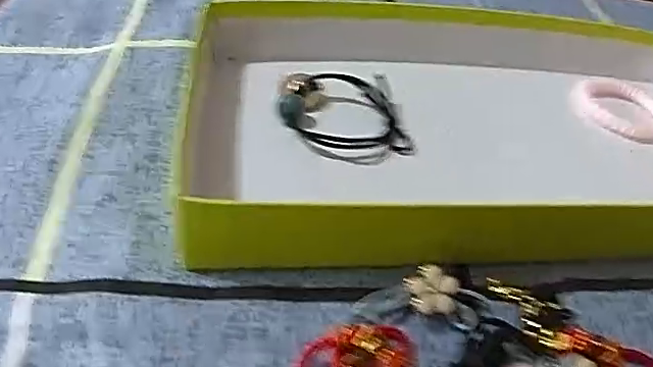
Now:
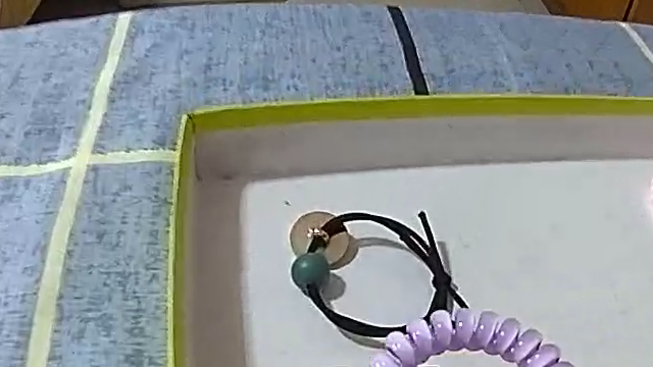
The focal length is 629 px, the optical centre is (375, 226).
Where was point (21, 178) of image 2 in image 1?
[72, 55]
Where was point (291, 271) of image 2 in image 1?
[275, 106]
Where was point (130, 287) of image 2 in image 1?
[152, 118]
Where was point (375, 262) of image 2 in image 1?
[343, 112]
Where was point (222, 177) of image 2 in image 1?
[230, 59]
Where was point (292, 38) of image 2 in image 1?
out of view
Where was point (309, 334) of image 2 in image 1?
[286, 149]
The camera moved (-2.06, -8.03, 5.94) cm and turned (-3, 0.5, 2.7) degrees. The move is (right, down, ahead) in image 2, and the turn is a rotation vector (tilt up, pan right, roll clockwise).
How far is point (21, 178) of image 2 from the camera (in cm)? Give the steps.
In image 1: (72, 55)
Lens distortion: too large to triangulate
Depth by eye ≈ 23.9 cm
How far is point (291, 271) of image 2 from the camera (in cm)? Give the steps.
In image 1: (275, 106)
Lens distortion: small
Without the rotation = (275, 106) rotated by (3, -0.5, -2.7) degrees = (262, 76)
Parallax in y = 76 - 271 = -195 px
Pixels from centre = 76 - 226 = -150 px
Depth = (focal length * move down - pixels from centre * move ahead) / parallax = (629 * (-8.03) - (-150) * 5.94) / (-195) = (-5050.87 - (-891)) / (-195) = -4159.87 / (-195) = 21.3 cm
